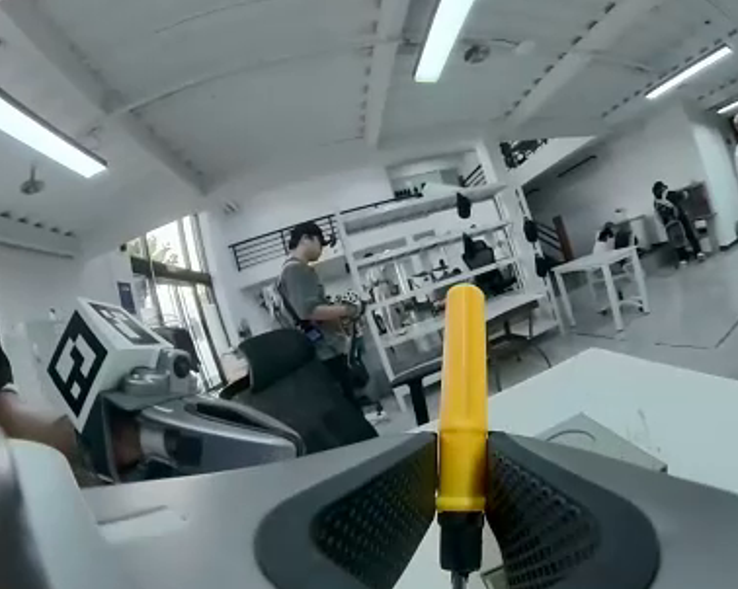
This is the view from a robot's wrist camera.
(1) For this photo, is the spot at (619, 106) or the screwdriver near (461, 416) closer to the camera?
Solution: The screwdriver near (461, 416).
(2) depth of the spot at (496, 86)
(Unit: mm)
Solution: 2605 mm.
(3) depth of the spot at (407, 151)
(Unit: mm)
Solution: 3381 mm.
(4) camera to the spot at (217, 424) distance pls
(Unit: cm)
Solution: 19.0 cm.
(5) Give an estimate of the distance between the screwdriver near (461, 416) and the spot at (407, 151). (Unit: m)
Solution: 3.753 m.
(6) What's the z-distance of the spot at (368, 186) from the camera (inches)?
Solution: 294.7 in.
